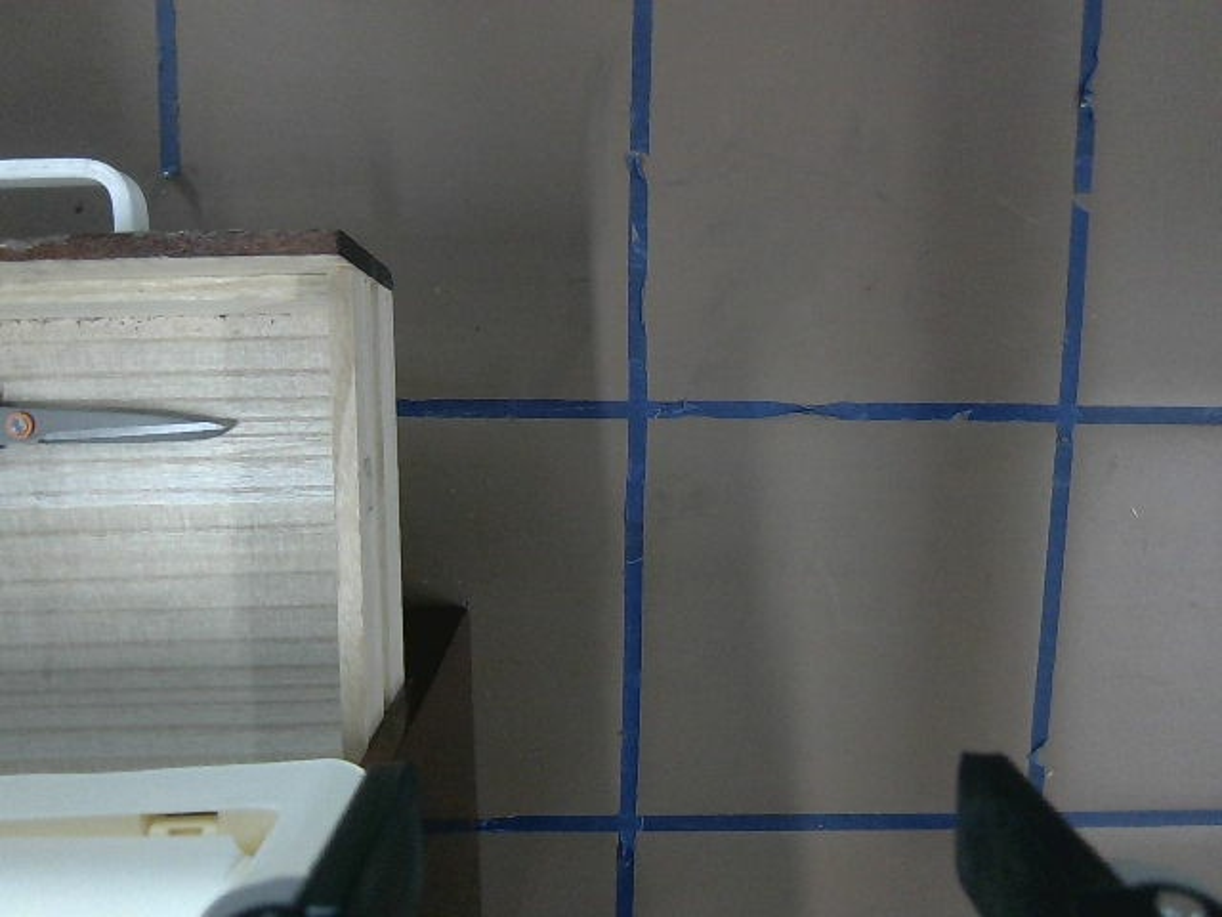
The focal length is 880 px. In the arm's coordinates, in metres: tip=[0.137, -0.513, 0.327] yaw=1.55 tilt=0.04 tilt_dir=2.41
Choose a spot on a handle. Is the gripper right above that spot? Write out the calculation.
Handle: pixel (20, 172)
Going straight down, the gripper lands at: (626, 524)
Gap right in the image ≈ -0.229 m
Gap up in the image ≈ 0.158 m
Image right, in the arm's axes = (cos(yaw), sin(yaw)) = (cos(1.55), sin(1.55)) = (0.021, 1.000)
Image up, in the arm's axes = (-sin(yaw), cos(yaw)) = (-1.000, 0.021)
Move = gap right · image right + gap up · image up = -0.229 · (0.021, 1.000) + 0.158 · (-1.000, 0.021) = (-0.163, -0.226) m
Goal = tip + move = (0.137, -0.513) + (-0.163, -0.226) = (-0.026, -0.739) m
Distance to move = √((-0.163)² + (-0.226)²) = 0.279 m
Lined up (within 0.02 m)? 0.279 ≥ 0.02, so no
